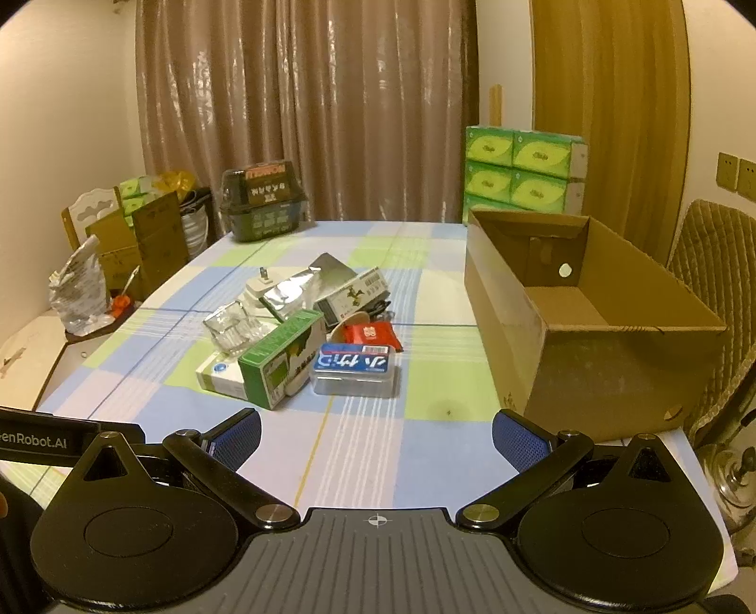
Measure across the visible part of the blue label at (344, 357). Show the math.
Actual span ≈ 7.4 cm
Edges: (317, 356), (388, 360)
Apparent span = √((388 − 317)² + (360 − 356)²) = 71 px
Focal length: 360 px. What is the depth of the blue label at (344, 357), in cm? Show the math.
Distance = focal length × actual span / apparent span = 360 × 7.4 / 71 = 37.5 cm
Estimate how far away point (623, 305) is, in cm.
40.1
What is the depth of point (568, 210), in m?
0.600
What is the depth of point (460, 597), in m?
0.038
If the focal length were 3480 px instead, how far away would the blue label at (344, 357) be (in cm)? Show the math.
Distance = focal length × actual span / apparent span = 3480 × 7.4 / 71 = 362.7 cm
